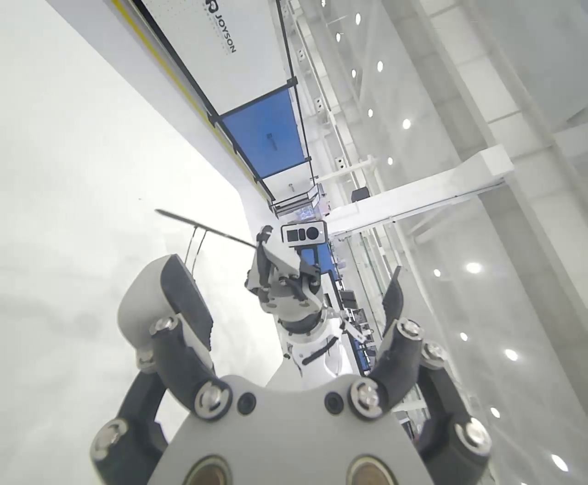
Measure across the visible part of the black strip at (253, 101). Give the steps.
Actual size ≈ 80.3 cm
Opposite edges: (222, 118), (297, 79)
Apparent size = √((297 - 222)² + (118 - 79)²) = 85 px
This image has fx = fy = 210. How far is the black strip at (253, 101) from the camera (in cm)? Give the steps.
Depth = focal length × actual size / apparent size = 210 × 80.3 / 85 = 198.4 cm
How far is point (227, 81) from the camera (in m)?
1.750
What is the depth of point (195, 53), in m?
1.509
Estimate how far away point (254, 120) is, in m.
2.180
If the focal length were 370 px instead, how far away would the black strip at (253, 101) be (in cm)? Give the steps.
Depth = focal length × actual size / apparent size = 370 × 80.3 / 85 = 349.5 cm
